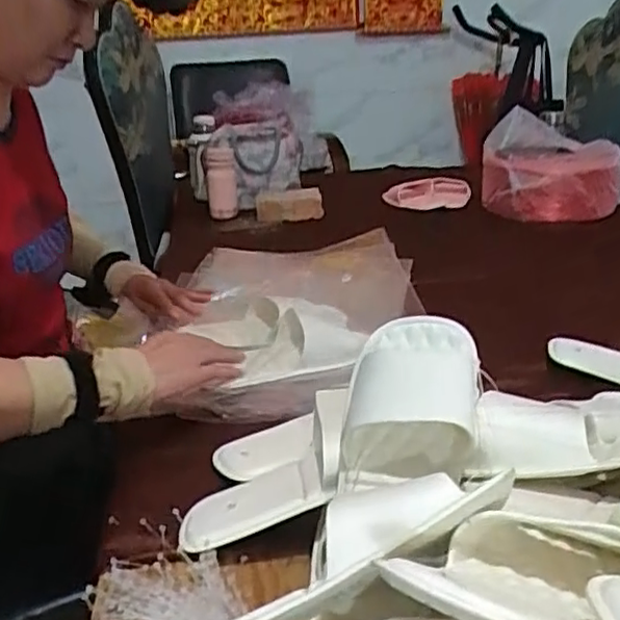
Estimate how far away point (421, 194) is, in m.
1.778
